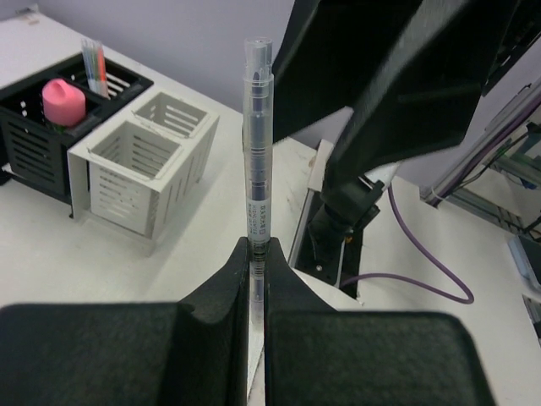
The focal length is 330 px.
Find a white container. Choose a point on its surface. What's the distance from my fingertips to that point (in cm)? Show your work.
Where the fingertips would meet: at (257, 260), depth ≈ 14.8 cm
White container: at (141, 161), depth ≈ 44.8 cm
Forward = object depth - fingertip depth = 44.8 - 14.8 = 30.0 cm
Right of the fingertips ≈ -17.5 cm
Down from the fingertips ≈ -8.5 cm
Straight-line distance = √(forward² + right² + down²) = √(30.0² + (-17.5)² + (-8.5)²) = 35.8 cm
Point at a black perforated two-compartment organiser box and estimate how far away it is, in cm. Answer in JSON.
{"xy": [35, 150], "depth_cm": 37.8}
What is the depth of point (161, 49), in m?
0.751
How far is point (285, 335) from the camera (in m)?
0.033
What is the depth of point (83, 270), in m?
0.398
